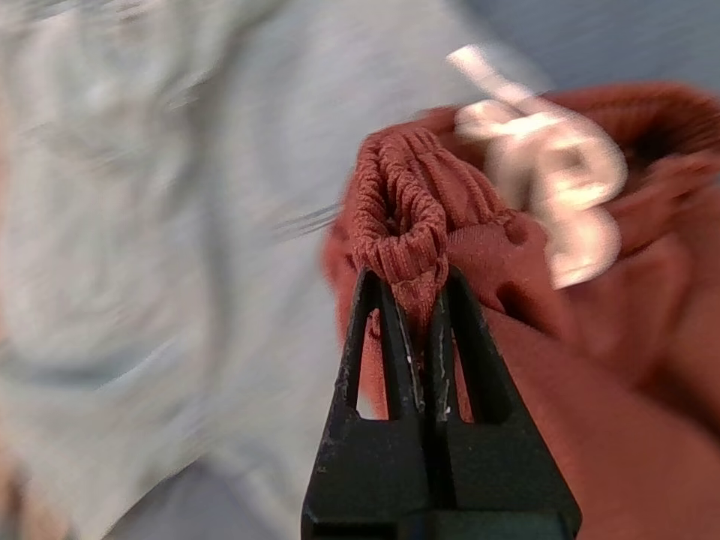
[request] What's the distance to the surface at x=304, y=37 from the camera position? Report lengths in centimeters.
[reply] 28.0 centimeters
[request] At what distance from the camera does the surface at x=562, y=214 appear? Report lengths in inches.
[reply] 7.2 inches
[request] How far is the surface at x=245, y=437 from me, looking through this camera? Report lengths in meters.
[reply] 0.328 meters
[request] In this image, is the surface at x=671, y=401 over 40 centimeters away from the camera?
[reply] no
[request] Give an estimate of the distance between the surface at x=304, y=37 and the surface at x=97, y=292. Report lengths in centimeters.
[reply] 25.1 centimeters
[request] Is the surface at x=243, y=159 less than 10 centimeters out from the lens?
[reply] no
